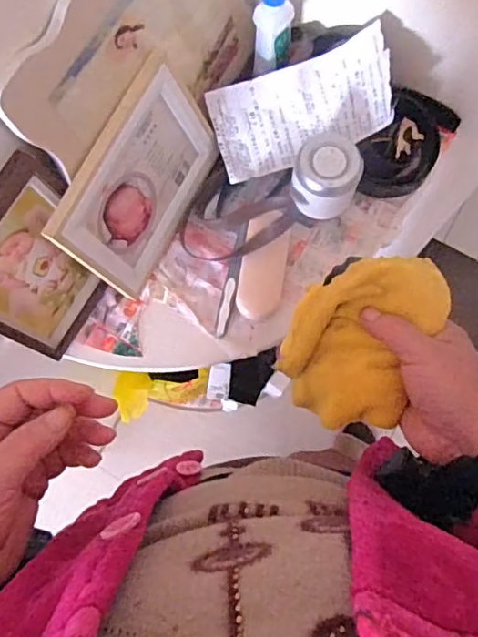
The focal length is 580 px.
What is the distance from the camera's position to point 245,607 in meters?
0.232

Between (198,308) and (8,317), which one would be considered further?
(198,308)

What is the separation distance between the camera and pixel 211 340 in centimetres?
65.8

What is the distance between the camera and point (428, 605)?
0.680ft

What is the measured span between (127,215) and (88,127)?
0.342 ft

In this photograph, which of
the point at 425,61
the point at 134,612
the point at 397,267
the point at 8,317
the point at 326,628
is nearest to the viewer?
the point at 326,628

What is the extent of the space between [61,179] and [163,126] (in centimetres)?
13.1

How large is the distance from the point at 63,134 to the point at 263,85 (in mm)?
268

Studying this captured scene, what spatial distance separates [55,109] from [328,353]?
0.308 m

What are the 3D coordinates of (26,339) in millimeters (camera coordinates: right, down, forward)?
(-223, 22, 603)

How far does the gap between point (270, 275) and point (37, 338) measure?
0.265 metres

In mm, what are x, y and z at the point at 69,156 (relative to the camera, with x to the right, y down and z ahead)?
(-155, -149, 523)

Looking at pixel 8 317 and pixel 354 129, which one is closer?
pixel 8 317

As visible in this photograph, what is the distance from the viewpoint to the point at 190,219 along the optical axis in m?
0.687

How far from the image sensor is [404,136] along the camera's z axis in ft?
2.162

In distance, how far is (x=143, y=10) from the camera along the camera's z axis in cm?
52.4

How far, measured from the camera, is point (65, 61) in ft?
1.537

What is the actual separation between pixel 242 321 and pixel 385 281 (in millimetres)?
265

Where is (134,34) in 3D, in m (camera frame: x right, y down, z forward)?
(-0.097, -0.264, 0.527)

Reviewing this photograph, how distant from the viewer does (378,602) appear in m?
0.201

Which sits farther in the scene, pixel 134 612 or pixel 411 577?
pixel 134 612

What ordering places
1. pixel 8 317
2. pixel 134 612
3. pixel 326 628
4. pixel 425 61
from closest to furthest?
pixel 326 628
pixel 134 612
pixel 8 317
pixel 425 61

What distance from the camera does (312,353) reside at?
435 millimetres
